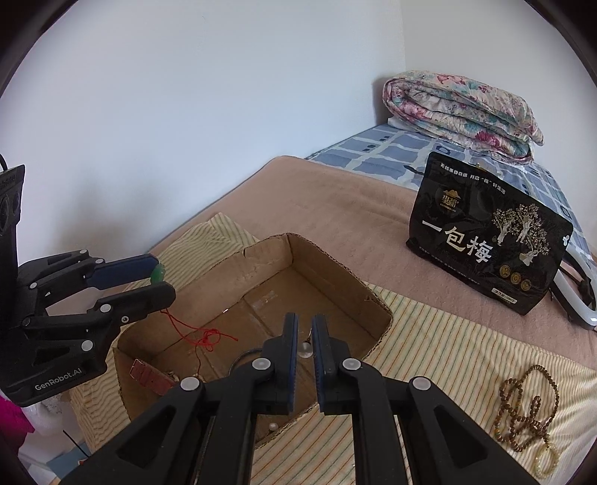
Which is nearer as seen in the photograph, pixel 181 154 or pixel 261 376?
pixel 261 376

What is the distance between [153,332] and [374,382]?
0.825ft

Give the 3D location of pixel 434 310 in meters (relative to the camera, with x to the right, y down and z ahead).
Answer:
(0.163, 0.063, 0.242)

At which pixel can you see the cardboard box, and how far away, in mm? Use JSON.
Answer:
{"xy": [261, 261], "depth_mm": 280}

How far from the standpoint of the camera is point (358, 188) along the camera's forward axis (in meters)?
0.451

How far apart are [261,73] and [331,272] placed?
1.615ft

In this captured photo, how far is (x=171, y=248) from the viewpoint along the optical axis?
37.2 centimetres

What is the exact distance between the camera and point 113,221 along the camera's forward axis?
12.48 inches

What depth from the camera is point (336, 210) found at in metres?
0.408

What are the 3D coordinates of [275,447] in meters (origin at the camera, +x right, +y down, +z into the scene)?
(-0.024, 0.179, 0.163)

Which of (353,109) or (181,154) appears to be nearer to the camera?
(181,154)

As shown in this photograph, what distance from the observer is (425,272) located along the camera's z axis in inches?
11.40

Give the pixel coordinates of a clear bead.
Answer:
(304,350)

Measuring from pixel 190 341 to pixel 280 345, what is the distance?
207 mm

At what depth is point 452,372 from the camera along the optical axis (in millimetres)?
187

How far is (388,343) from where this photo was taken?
228mm

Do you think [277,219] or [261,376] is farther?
[277,219]

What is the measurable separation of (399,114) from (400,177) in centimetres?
55.2

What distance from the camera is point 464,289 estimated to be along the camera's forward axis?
0.852ft
